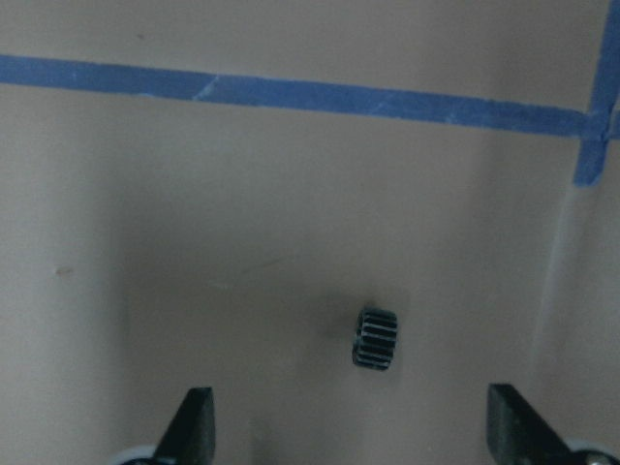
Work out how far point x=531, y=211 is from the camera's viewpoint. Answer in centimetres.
15.8 cm

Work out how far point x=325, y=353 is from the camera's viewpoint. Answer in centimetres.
17.1 cm

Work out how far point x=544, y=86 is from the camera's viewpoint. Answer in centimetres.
14.9 cm

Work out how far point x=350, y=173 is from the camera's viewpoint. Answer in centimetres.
15.7 cm

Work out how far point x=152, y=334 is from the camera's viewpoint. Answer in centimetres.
17.1 cm

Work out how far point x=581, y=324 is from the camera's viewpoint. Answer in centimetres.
16.6 cm

